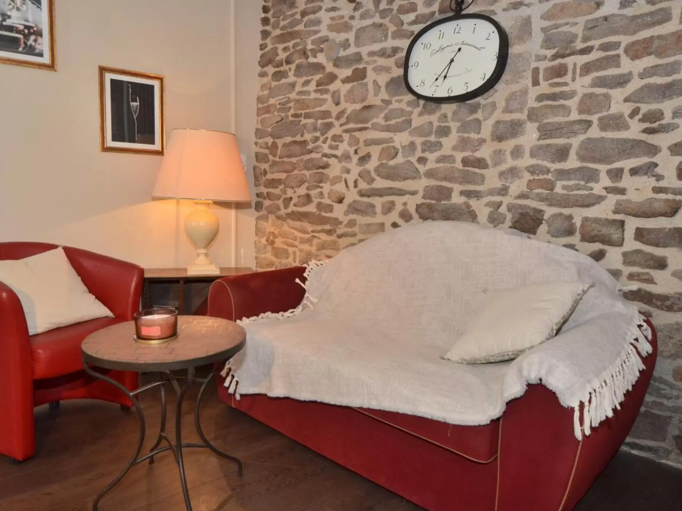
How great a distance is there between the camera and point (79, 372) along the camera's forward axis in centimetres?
245

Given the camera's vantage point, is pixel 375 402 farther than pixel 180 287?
No

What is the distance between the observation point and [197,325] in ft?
6.66

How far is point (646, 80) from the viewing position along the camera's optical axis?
216 centimetres

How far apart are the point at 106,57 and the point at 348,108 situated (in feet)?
4.91

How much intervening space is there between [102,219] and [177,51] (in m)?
1.20

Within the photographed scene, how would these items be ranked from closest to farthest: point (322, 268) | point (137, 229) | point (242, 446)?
point (242, 446) → point (322, 268) → point (137, 229)

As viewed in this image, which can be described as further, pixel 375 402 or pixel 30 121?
pixel 30 121

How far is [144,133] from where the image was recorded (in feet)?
11.1

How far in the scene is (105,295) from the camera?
266 centimetres

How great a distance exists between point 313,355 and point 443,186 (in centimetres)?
127

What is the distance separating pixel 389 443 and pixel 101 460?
118cm

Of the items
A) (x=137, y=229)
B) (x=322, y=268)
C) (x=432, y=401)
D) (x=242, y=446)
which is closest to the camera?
(x=432, y=401)

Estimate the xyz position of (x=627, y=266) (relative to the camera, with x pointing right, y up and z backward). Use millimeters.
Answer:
(1228, -46, -2252)

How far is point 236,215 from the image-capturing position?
152 inches

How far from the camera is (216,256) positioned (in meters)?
3.80

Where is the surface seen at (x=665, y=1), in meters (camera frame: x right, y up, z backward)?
(1.30, 1.01, -2.09)

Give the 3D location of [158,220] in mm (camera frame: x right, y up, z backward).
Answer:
(-1219, 236, -3510)

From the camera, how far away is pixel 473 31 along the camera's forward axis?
2640 millimetres

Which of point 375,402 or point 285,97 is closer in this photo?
point 375,402

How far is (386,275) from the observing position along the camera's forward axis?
2653 mm

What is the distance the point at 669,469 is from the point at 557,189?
1266mm

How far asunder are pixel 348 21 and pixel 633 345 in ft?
8.13
